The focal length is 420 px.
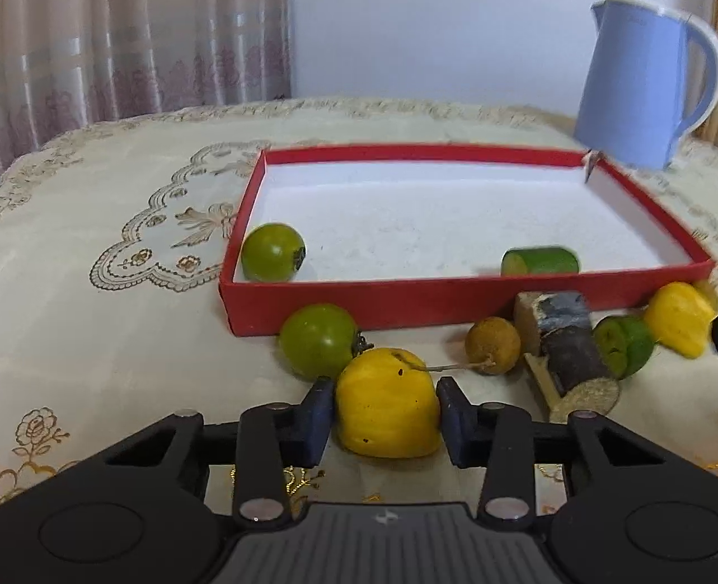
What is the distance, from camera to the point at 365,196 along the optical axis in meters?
0.33

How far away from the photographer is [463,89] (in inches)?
43.95

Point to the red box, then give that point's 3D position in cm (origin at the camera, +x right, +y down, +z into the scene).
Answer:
(417, 300), at (2.8, 0.4, 20.0)

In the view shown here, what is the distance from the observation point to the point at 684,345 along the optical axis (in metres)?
0.19

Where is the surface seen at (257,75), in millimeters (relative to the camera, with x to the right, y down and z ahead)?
(-340, -698, 1204)

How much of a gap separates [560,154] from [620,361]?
0.26 m

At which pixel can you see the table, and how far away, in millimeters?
(109, 361), 192 millimeters

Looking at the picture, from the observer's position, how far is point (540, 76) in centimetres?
101.1

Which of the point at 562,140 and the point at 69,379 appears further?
the point at 562,140

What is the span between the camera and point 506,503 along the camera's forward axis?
2.38 inches

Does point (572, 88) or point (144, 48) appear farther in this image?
point (572, 88)

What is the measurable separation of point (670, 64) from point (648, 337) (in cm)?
45.5

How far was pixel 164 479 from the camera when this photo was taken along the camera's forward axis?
66 mm

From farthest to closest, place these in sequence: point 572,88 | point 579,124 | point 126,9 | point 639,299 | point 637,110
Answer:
point 572,88, point 126,9, point 579,124, point 637,110, point 639,299

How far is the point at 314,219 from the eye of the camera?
11.90 inches

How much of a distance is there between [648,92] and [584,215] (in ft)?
0.91

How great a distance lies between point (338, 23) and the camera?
1.12 m

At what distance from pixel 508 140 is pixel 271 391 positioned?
44.8cm

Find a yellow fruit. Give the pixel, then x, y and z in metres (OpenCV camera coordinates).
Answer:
(388,406), at (0.009, 0.037, 0.132)

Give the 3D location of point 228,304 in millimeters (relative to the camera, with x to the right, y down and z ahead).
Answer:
(-64, 6, 198)
